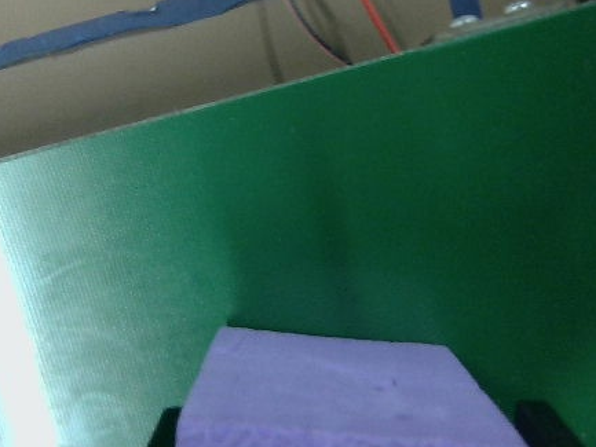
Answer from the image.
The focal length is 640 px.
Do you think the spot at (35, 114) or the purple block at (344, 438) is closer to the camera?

That's the purple block at (344, 438).

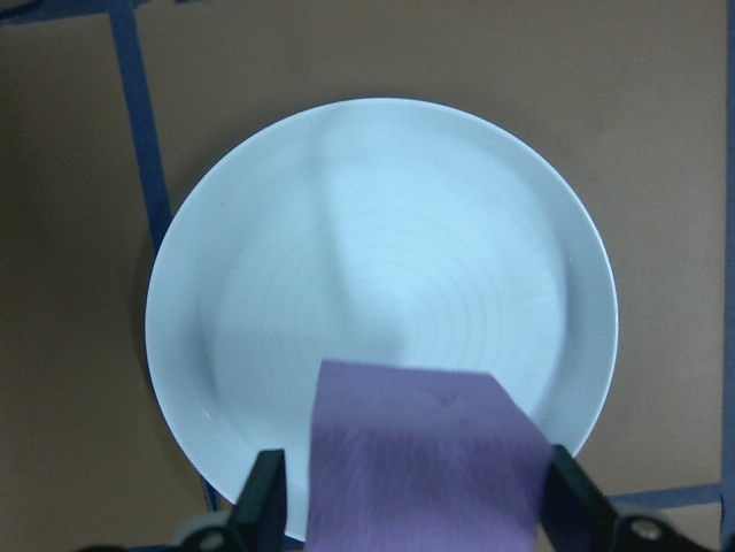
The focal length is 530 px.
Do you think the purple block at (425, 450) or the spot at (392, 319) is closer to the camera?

That's the purple block at (425, 450).

